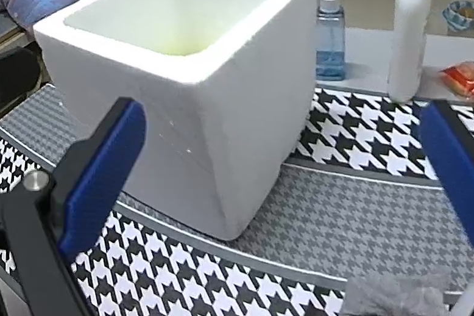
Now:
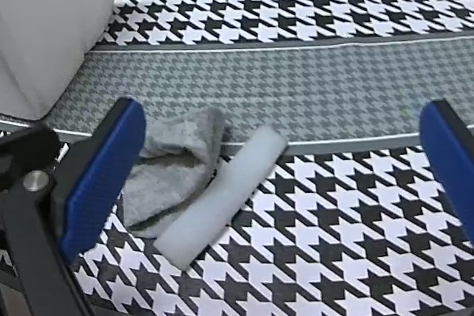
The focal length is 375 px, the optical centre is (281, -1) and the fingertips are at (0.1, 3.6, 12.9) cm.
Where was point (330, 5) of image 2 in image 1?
out of view
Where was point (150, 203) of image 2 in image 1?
out of view
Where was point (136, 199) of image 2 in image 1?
out of view
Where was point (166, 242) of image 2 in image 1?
out of view
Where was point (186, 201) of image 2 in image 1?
out of view
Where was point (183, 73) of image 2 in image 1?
[393, 210]
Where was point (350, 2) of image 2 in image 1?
out of view
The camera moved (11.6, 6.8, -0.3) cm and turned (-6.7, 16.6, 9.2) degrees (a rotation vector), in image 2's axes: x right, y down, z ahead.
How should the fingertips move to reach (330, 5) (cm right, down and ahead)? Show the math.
Match in image 1: out of view, so can't triangulate
Depth by eye ≈ 37.9 cm
Right of the camera = (x − centre x) × depth / focal length = (330 − 281) × 37.9 / 375 = 5.0 cm
Down from the camera = (y − centre y) × depth / focal length = (5 − (-1)) × 37.9 / 375 = 0.6 cm
Offset = (right, down, depth) − fingertips = (5.0, 0.6, 37.9) − (0.1, 3.6, 12.9) = (4.9, -3.0, 25.0) cm
Between the fingers? no
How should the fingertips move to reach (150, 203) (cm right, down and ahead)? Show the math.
Match in image 1: out of view, so can't triangulate
Depth by eye ≈ 17.7 cm
Right of the camera ≈ -7.3 cm
Down from the camera ≈ 11.3 cm
Offset = (right, down, depth) − fingertips = (-7.3, 11.3, 17.7) − (0.1, 3.6, 12.9) = (-7.4, 7.7, 4.8) cm
Between the fingers? no
